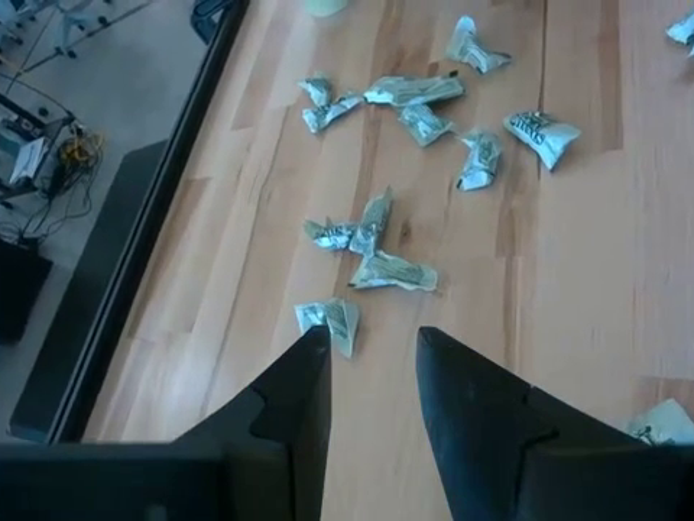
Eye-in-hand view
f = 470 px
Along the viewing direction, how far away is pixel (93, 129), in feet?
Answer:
approx. 9.6 ft
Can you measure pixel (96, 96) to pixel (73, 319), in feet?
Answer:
approx. 5.9 ft
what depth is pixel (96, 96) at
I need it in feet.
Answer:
approx. 10.3 ft
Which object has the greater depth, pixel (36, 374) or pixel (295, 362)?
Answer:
pixel (36, 374)
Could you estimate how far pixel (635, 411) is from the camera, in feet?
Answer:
approx. 0.7 ft
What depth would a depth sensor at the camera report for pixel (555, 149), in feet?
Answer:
approx. 0.9 ft
